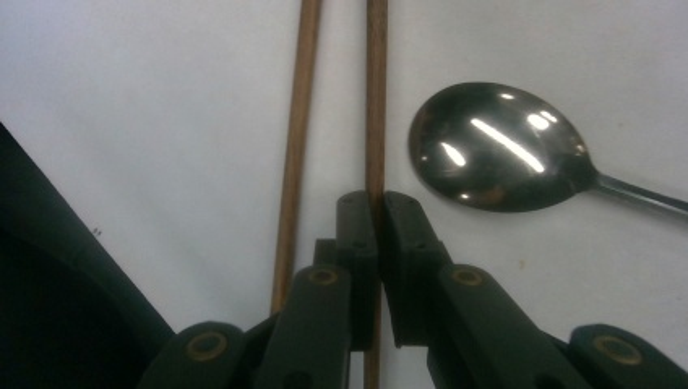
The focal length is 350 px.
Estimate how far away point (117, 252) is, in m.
0.123
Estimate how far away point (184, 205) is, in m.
0.119
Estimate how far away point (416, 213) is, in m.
0.087
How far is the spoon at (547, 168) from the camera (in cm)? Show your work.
Real size ~ 3.1 cm
Opposite edges: (547, 205), (549, 103)
Size in pixels = sqrt((549 - 547)**2 + (205 - 103)**2) = 102 px
Depth = focal length * real size / size in pixels = 350 * 3.1 / 102 = 10.6 cm
